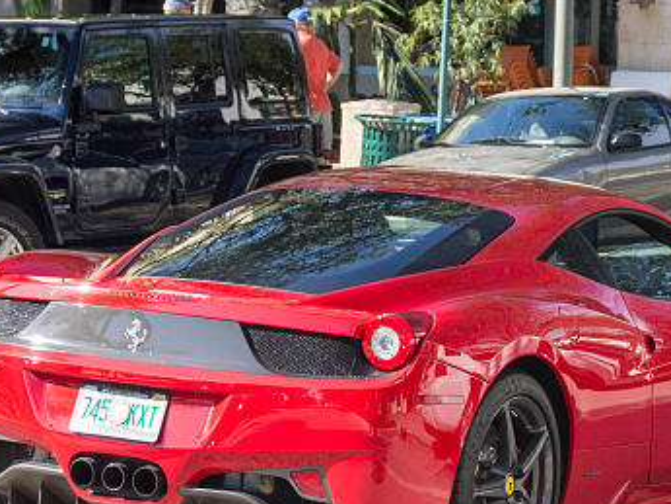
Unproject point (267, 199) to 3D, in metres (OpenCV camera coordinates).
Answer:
(-0.25, -0.19, 7.08)

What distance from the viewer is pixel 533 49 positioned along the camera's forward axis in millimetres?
32770

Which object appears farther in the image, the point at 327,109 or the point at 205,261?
the point at 327,109

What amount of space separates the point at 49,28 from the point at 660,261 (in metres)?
6.65

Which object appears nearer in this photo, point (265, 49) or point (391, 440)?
point (391, 440)

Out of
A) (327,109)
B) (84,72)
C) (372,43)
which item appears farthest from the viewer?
(372,43)

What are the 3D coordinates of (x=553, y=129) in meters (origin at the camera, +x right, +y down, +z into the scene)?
(1.78, -1.00, 15.84)

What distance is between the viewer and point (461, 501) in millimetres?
5735

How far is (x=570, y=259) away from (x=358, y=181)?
913 mm

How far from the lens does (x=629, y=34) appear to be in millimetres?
31346

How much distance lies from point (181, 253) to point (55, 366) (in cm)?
79

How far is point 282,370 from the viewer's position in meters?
5.67

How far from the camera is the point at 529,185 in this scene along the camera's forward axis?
715 cm

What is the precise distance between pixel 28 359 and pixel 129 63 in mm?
7297

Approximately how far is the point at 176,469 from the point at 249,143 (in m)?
8.36

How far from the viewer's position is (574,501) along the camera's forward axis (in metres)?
6.27

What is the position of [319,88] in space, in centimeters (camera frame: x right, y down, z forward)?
(-14, -151, 1796)

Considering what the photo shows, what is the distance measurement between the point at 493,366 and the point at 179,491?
99 centimetres

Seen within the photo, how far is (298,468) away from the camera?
561 centimetres

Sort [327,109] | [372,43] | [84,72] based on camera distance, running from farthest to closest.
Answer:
[372,43] > [327,109] > [84,72]

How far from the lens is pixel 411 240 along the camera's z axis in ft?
21.0

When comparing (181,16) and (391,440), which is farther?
(181,16)

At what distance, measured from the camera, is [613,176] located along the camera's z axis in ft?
51.1
